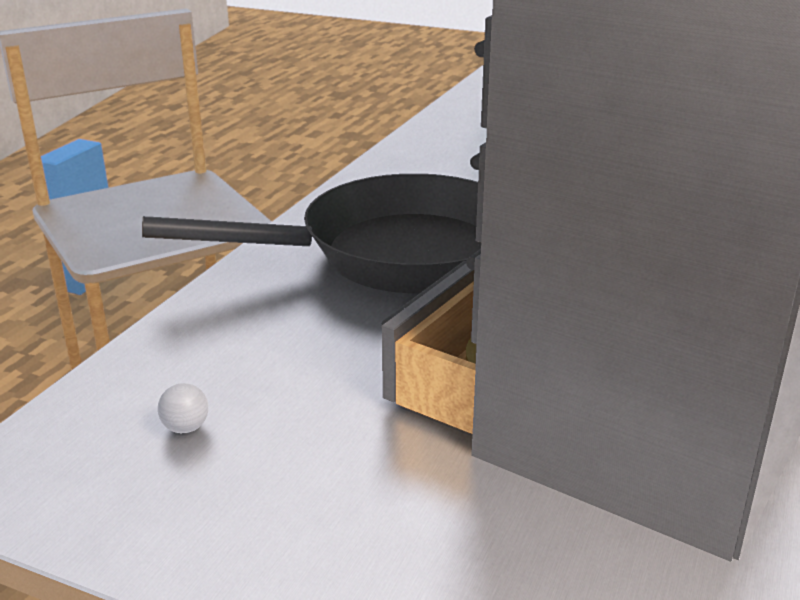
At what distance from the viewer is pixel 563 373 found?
64.7cm

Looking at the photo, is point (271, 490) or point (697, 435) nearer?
point (697, 435)

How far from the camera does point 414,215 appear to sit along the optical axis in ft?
3.66

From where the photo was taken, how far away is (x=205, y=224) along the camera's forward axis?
0.95 meters

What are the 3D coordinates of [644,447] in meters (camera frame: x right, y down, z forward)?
(0.165, 0.099, 0.634)

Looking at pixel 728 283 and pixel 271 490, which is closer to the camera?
pixel 728 283

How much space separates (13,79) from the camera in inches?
78.91

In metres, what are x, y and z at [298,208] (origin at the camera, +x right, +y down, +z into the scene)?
(-0.124, -0.111, 1.145)

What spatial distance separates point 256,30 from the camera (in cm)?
552.5

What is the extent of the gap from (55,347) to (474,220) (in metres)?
1.72

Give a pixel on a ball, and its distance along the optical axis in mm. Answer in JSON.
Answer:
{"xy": [183, 408], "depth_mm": 732}

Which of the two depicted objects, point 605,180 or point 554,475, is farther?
point 554,475

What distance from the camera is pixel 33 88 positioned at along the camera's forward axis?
6.693 feet

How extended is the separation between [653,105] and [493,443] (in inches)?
11.50

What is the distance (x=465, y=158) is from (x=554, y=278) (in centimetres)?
69.8

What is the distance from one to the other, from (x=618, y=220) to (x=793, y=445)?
281 millimetres

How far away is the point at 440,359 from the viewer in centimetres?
72.7

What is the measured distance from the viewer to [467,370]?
71.6 cm
